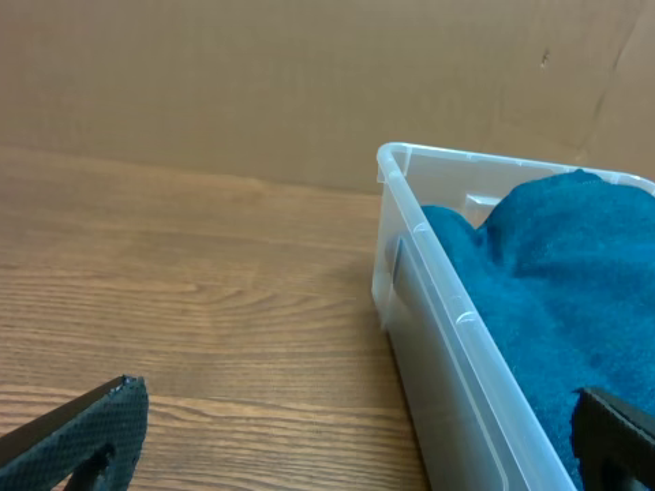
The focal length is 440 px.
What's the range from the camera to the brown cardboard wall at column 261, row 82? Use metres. 0.562 metres
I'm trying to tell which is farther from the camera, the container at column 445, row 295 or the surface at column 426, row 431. the surface at column 426, row 431
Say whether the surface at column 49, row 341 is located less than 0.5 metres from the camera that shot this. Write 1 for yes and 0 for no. 1
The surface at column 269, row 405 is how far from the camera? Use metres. 0.298 metres
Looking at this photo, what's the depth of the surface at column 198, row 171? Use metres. 0.606 metres
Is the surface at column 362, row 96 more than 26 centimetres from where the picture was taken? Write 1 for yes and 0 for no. 1
